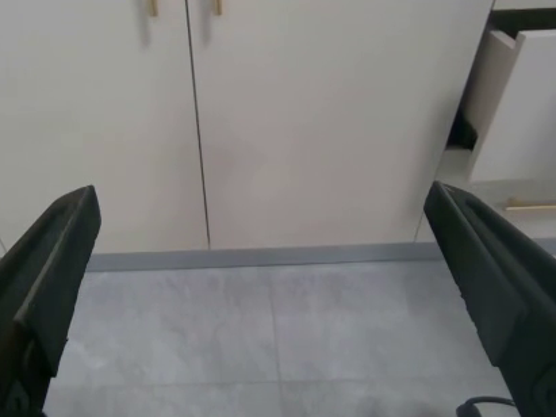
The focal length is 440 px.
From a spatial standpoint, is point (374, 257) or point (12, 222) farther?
point (374, 257)

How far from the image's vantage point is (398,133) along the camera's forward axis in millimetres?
758

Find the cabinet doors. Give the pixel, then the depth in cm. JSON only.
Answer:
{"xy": [194, 92], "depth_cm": 65.7}

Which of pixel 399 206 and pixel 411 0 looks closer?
pixel 411 0

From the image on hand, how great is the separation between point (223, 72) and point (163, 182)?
23.0 centimetres

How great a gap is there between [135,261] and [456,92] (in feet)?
2.325

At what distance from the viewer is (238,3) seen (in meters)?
0.582

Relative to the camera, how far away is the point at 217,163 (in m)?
0.751

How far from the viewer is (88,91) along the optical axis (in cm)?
63.1

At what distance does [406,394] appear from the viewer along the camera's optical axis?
83.3 cm

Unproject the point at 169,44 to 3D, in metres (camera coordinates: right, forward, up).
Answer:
(-0.152, 0.605, 0.230)

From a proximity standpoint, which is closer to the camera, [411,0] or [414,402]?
[411,0]

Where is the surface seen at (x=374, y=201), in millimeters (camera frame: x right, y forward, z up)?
(179, 858, 14)

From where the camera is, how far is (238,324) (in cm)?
90.2

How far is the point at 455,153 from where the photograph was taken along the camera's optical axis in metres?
0.804

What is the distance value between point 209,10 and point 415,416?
2.497ft

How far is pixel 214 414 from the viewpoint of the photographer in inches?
30.41

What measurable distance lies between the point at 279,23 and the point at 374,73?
0.547ft
